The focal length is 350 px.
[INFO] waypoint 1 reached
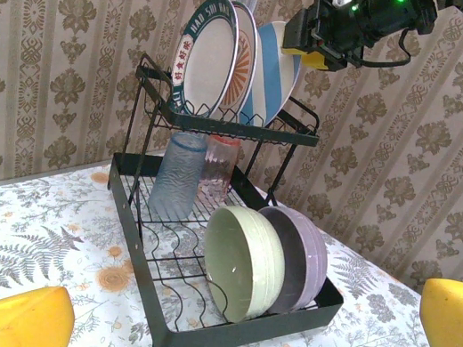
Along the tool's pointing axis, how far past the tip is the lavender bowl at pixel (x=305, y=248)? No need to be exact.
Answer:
294mm
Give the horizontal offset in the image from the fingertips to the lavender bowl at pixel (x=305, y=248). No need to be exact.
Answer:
right: 86mm
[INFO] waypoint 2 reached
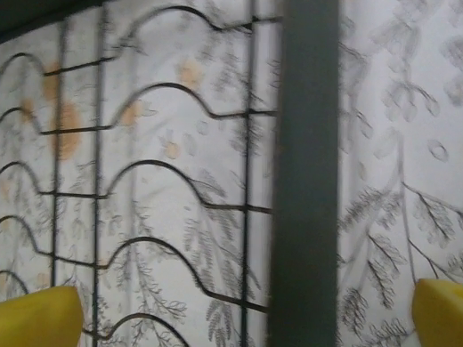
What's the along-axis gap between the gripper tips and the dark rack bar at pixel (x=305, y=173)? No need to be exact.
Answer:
59mm
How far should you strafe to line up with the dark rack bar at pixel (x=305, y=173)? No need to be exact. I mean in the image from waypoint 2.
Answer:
right: 26mm
